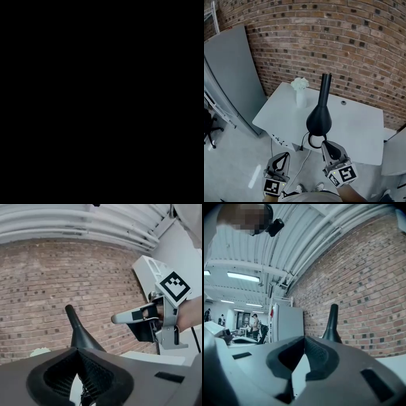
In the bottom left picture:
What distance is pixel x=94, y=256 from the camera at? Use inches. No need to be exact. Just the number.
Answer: 49
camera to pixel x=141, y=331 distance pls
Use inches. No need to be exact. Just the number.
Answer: 9
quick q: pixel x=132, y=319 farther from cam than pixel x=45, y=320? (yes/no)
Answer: no
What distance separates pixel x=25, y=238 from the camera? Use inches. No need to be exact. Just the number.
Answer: 31
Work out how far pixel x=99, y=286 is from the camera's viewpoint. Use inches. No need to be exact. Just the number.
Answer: 43
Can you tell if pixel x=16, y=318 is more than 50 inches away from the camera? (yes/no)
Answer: no
